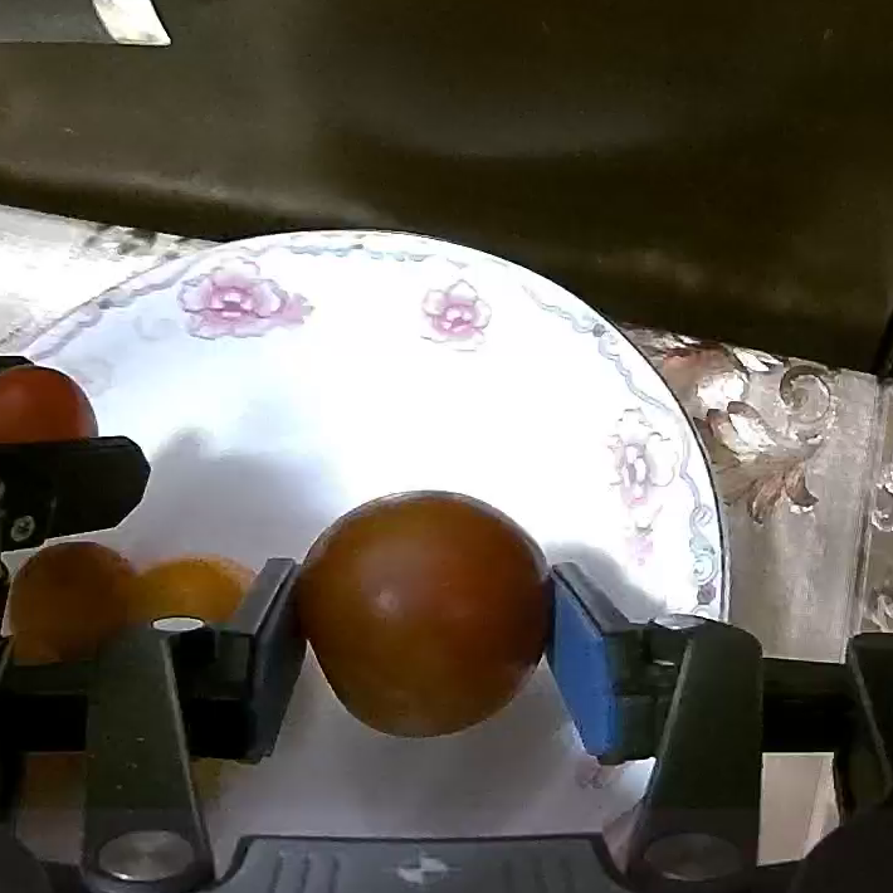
### gripper aperture needed for the dark red-brown round fruit at (424,591)? No need to be exact. Tell me briefly.
Just about 34mm.

### Which has the lower depth value, the small red tomato at (27,404) or the white floral plate at (298,375)? Answer in a sentence.
The nearer one is the small red tomato.

### In the actual world, the dark red-brown round fruit at (424,591) is how far from the white floral plate at (298,375)? No need to be exact. Answer in a sentence.
That's roughly 118mm.

### How far does the dark red-brown round fruit at (424,591) lie from the point of view of this shot? No need to be exact. Tell me briefly.
Somewhere near 121mm.

